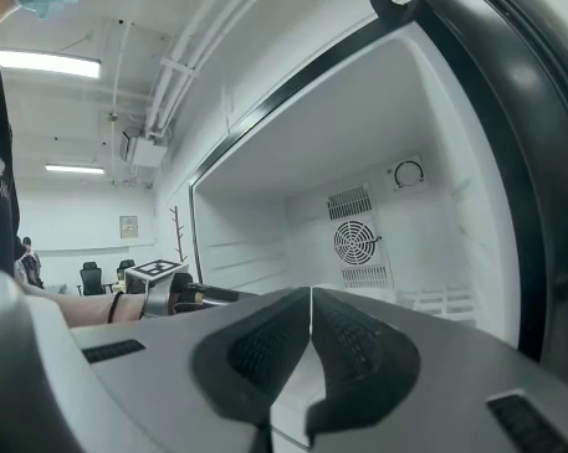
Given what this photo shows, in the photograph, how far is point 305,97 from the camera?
0.135 meters

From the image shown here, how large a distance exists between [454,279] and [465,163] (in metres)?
0.229

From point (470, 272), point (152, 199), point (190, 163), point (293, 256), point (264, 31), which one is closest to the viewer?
point (470, 272)

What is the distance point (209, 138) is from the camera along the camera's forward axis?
1.837m

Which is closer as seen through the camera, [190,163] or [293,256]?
[293,256]

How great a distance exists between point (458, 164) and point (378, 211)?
0.673 feet

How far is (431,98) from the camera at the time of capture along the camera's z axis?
3.52 inches

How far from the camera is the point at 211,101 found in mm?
1777

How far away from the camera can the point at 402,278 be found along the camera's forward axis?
27.5 cm

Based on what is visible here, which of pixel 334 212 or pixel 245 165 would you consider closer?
pixel 245 165

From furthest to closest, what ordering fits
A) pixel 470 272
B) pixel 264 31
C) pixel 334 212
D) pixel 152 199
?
1. pixel 152 199
2. pixel 264 31
3. pixel 334 212
4. pixel 470 272

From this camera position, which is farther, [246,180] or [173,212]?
[173,212]

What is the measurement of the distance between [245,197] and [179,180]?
271.1 cm

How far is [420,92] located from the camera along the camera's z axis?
0.111 metres

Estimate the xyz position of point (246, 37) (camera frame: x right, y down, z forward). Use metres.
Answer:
(-0.449, -1.802, 1.297)

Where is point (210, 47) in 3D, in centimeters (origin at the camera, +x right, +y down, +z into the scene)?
(-71.1, -149.6, 116.8)

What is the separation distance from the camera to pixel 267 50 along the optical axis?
1119 millimetres

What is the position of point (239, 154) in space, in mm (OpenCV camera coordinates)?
(-58, -89, 225)

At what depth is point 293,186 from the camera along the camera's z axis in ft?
1.244

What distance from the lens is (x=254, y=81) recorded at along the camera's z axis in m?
1.258

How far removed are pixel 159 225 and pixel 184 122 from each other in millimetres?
2346

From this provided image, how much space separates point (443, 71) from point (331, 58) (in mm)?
86

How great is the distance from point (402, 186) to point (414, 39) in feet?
0.754
